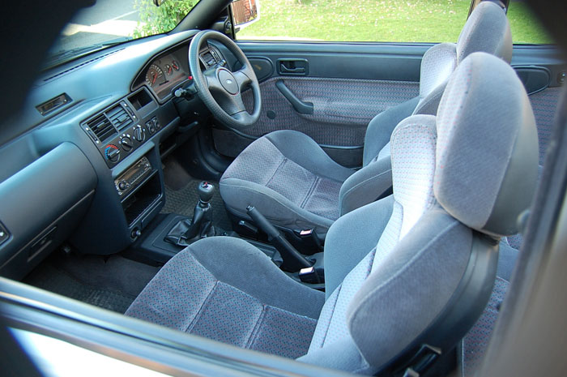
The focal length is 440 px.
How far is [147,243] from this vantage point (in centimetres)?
200

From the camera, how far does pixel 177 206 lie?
2.47 m

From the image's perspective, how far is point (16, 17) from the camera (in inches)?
25.2

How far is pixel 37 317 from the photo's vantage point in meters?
0.73

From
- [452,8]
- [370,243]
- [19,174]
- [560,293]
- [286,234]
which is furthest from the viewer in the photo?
[452,8]

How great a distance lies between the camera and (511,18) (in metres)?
1.41

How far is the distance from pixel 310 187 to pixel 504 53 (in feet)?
3.50

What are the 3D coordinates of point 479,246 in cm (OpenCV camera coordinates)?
(31, 9, 69)

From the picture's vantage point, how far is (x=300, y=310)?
51.7 inches

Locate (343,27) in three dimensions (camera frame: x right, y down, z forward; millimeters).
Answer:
(363, -983, 2670)

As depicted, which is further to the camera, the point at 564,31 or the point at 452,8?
the point at 452,8

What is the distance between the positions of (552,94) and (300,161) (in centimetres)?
122

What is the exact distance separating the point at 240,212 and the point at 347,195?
56 centimetres

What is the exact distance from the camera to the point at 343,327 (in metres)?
0.97

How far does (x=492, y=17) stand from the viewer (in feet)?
4.27

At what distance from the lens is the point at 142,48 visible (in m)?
2.01

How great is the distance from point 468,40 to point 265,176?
104 centimetres

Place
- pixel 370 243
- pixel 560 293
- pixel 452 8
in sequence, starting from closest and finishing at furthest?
pixel 560 293 < pixel 370 243 < pixel 452 8

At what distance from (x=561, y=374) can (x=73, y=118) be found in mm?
1613

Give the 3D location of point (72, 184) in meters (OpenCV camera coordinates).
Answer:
(-0.74, -0.01, 1.53)

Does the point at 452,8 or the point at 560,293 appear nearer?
the point at 560,293

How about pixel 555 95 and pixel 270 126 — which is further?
pixel 270 126

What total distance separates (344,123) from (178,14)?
106 centimetres
